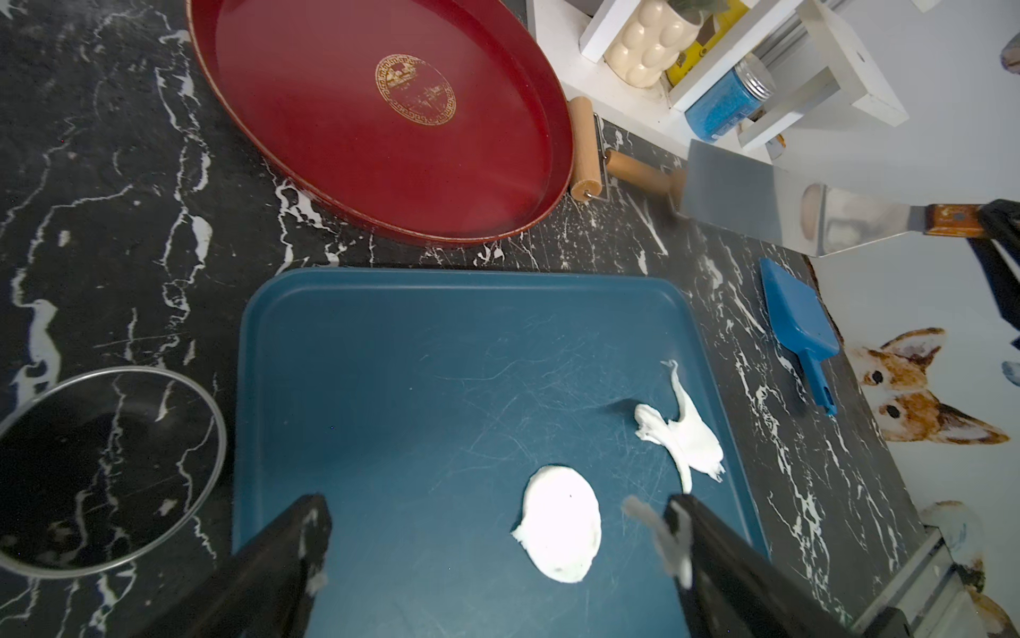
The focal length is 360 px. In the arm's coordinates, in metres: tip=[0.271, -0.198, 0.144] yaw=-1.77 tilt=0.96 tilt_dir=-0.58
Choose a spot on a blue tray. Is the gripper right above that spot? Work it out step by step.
Blue tray: pixel (419, 384)
Spot straight below the gripper: (394, 492)
Error right in the image ≈ 0.009 m
Error up in the image ≈ 0.058 m
Image right, in the arm's axes = (cos(yaw), sin(yaw)) = (cos(-1.77), sin(-1.77)) = (-0.198, -0.980)
Image up, in the arm's axes = (-sin(yaw), cos(yaw)) = (0.980, -0.198)
Move = error right × image right + error up × image up = 0.009 × (-0.198, -0.980) + 0.058 × (0.980, -0.198) = (0.055, -0.020) m
New position = tip + move = (0.271, -0.198) + (0.055, -0.020) = (0.326, -0.218) m
Length of the move = √(0.055² + (-0.020)²) = 0.059 m
Lined up (within 0.02 m)? 0.059 ≥ 0.02, so no
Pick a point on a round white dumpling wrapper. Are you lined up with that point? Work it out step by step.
Round white dumpling wrapper: pixel (558, 532)
Spot straight below the gripper: (394, 492)
Error right in the image ≈ 0.105 m
Error up in the image ≈ -0.025 m
Image right, in the arm's axes = (cos(yaw), sin(yaw)) = (cos(-1.77), sin(-1.77)) = (-0.198, -0.980)
Image up, in the arm's axes = (-sin(yaw), cos(yaw)) = (0.980, -0.198)
Move = error right × image right + error up × image up = 0.105 × (-0.198, -0.980) + (-0.025) × (0.980, -0.198) = (-0.045, -0.098) m
New position = tip + move = (0.271, -0.198) + (-0.045, -0.098) = (0.226, -0.296) m
Length of the move = √((-0.045)² + (-0.098)²) = 0.108 m
Lined up (within 0.02 m)? 0.108 ≥ 0.02, so no
